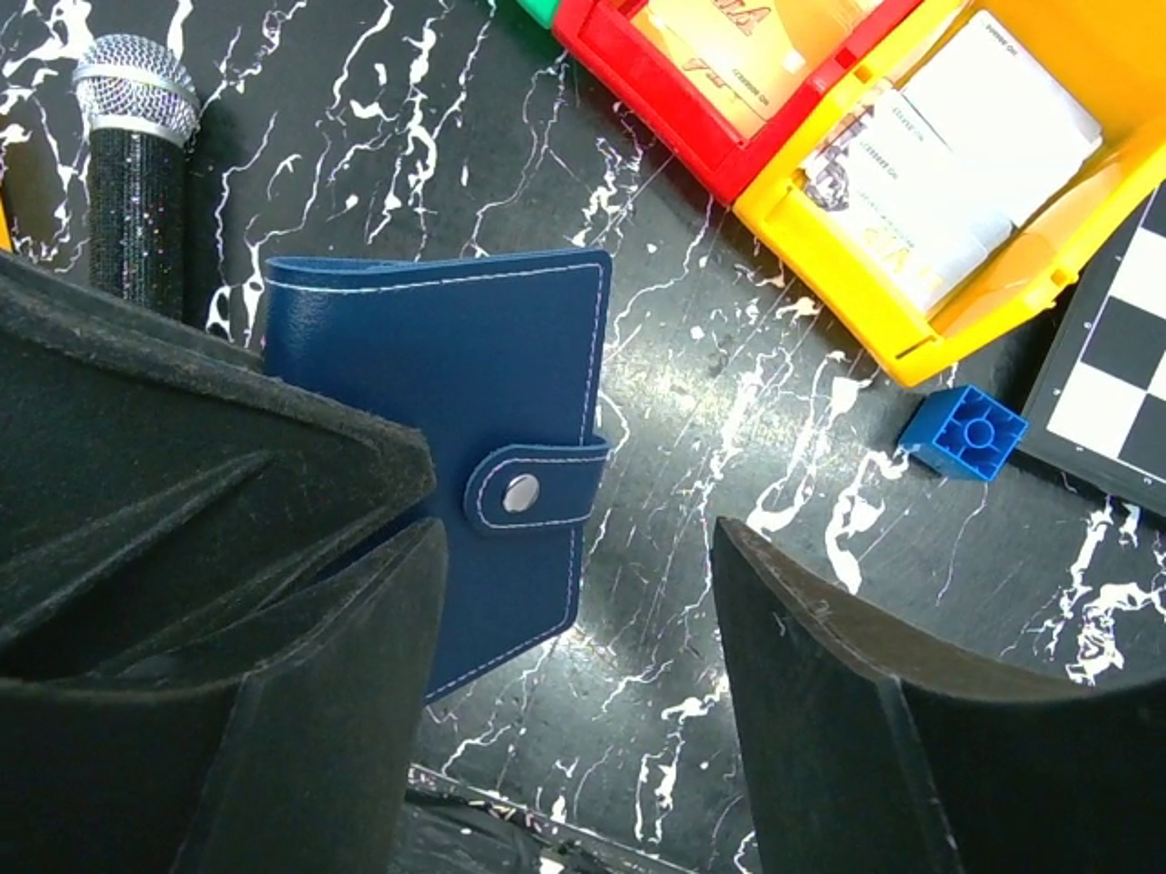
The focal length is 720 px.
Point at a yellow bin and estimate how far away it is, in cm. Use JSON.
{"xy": [1103, 50], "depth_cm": 32.7}
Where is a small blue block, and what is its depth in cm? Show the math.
Location: (961, 432)
Edge pixels: (922, 406), (1004, 461)
Span in pixels = √((1004 - 922)² + (461 - 406)²) = 99 px
Actual span ≈ 4.3 cm
Depth = focal length × actual span / span in pixels = 720 × 4.3 / 99 = 31.3 cm
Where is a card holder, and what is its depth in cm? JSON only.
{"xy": [476, 354], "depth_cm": 14.0}
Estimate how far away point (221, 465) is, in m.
0.11
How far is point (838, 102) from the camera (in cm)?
28.4
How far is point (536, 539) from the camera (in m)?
0.17
